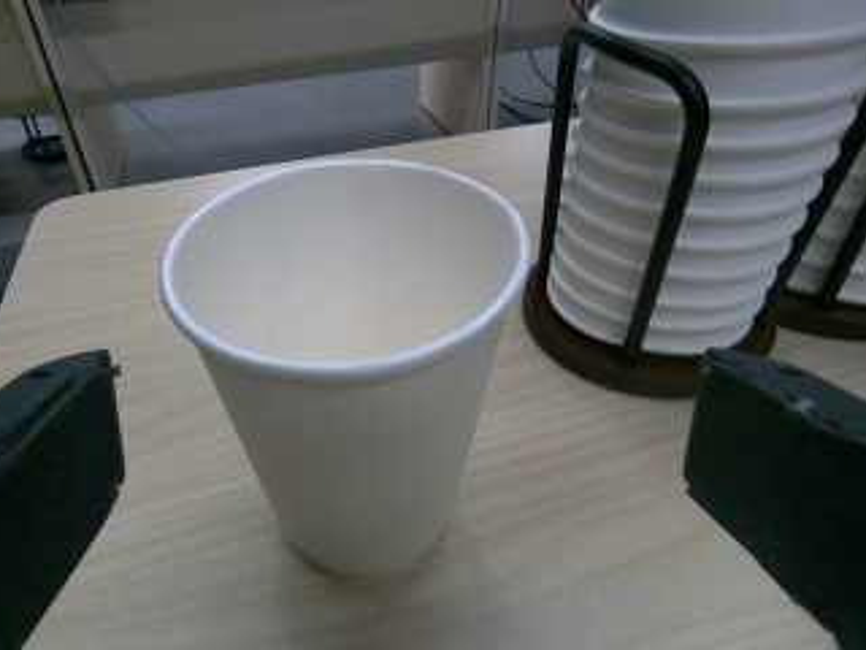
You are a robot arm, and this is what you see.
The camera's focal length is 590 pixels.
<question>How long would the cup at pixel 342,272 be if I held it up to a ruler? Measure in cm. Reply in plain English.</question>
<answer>close to 10.3 centimetres</answer>
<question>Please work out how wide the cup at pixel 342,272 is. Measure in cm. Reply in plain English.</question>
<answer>I'd say 7.3 centimetres.</answer>
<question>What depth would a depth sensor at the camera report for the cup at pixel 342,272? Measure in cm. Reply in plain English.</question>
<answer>Depth: 18.5 centimetres.</answer>
